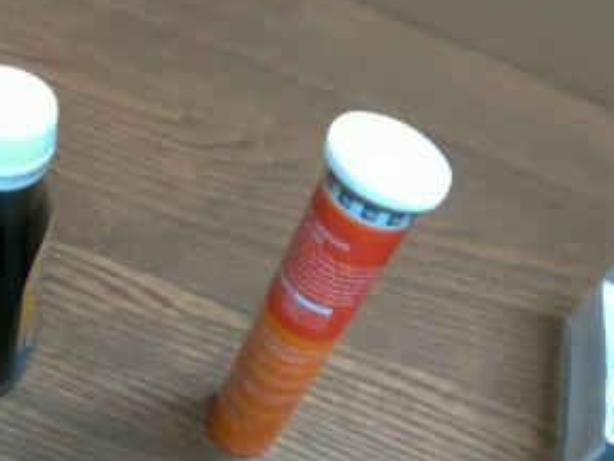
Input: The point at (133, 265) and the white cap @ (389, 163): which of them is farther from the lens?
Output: the point at (133, 265)
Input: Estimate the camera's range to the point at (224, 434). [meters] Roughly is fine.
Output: about 0.25 m
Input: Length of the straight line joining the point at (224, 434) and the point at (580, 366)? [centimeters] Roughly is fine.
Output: about 18 cm
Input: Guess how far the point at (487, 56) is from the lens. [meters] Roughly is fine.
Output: about 0.60 m
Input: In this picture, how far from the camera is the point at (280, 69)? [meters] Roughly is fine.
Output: about 0.46 m
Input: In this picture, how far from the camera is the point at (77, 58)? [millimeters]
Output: about 393 mm
